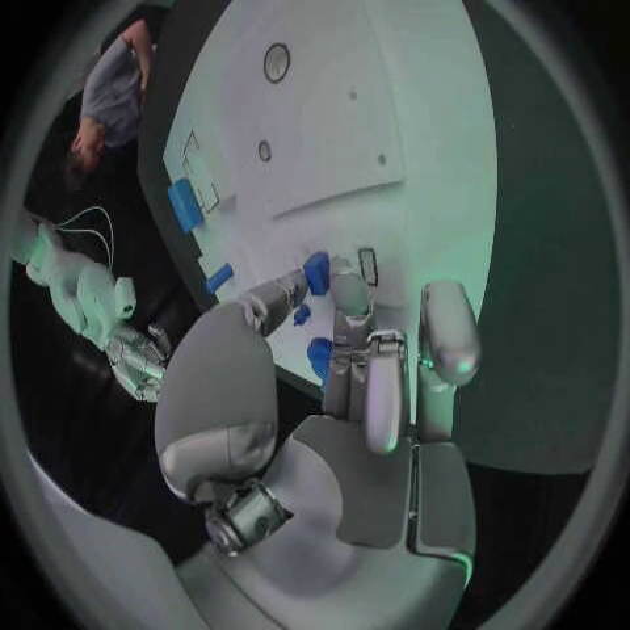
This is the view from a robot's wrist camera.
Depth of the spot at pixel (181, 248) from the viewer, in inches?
13.4in
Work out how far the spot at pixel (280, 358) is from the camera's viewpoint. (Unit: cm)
32.5cm
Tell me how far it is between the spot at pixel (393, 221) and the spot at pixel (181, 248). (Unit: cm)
45.4cm
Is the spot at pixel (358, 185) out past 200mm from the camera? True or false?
false
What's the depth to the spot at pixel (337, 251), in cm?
12.1cm
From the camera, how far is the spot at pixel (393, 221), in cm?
9.3cm
